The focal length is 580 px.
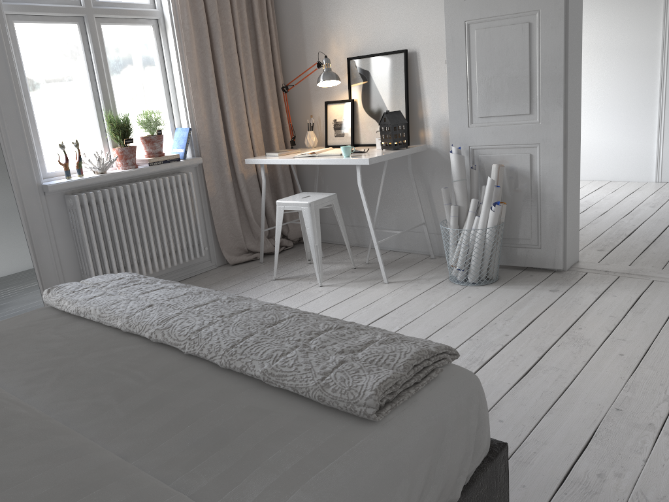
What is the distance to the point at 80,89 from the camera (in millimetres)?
3552

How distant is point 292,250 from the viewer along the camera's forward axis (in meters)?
4.57

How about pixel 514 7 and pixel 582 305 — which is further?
pixel 514 7

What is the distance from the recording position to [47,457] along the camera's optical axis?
3.35ft

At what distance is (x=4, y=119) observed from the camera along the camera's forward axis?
3.11 meters

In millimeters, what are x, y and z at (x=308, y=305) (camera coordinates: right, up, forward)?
(-149, -326, 3340)

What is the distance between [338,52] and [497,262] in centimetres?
191

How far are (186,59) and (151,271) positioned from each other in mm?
1460

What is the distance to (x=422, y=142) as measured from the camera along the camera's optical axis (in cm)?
390

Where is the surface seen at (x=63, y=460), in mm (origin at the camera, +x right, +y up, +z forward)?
(-475, -370, 1014)

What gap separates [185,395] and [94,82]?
292 cm

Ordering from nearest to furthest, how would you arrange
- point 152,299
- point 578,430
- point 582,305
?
1. point 152,299
2. point 578,430
3. point 582,305

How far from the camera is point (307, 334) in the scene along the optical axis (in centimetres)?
143

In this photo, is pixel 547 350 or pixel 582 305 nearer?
pixel 547 350

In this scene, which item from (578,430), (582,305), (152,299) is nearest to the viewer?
(152,299)

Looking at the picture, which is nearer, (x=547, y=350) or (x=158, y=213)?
(x=547, y=350)

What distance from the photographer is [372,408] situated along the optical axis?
1.12m

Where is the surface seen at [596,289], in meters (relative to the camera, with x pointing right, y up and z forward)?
(1.43, -0.22, 3.16)

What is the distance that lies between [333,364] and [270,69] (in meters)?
3.55

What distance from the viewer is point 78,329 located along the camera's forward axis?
1.74 m

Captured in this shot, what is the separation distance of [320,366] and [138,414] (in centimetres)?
40

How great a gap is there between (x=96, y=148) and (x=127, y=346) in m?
2.48

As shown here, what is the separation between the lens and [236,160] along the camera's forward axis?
4156mm
